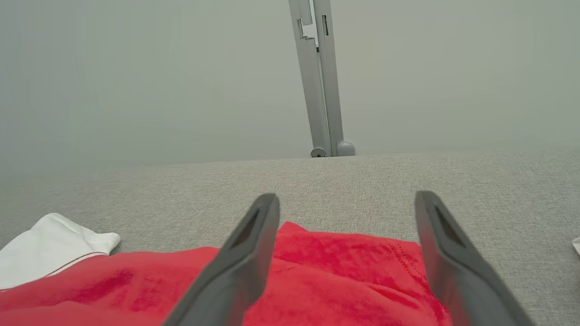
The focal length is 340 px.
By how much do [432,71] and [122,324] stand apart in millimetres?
631

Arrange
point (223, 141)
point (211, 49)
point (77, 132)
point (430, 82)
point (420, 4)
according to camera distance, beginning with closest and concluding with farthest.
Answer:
point (420, 4), point (430, 82), point (211, 49), point (223, 141), point (77, 132)

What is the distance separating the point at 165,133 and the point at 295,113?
0.311 m

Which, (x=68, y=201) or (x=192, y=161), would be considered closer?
(x=68, y=201)

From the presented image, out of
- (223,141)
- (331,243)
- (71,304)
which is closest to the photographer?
(71,304)

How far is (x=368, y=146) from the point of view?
742 mm

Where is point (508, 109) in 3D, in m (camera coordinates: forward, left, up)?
(0.628, -0.430, 0.107)

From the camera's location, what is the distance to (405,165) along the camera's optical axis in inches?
15.48

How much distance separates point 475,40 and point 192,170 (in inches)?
20.82

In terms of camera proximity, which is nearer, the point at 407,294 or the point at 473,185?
the point at 407,294

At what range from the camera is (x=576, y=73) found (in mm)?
567

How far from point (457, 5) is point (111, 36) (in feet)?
2.191

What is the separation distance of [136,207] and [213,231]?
0.400ft

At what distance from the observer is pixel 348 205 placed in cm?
32.9

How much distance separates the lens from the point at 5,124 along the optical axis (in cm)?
92.4

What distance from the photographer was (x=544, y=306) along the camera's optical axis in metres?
0.199

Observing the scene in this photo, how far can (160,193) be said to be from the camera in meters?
0.422

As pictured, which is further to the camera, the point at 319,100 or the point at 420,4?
the point at 319,100

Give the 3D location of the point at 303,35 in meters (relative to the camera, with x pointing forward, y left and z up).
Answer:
(0.655, -0.027, 0.239)

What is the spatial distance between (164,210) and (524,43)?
25.16 inches

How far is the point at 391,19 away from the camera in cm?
61.0

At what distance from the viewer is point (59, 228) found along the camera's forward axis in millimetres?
326

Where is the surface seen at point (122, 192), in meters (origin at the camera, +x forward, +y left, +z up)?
(0.443, 0.202, -0.036)
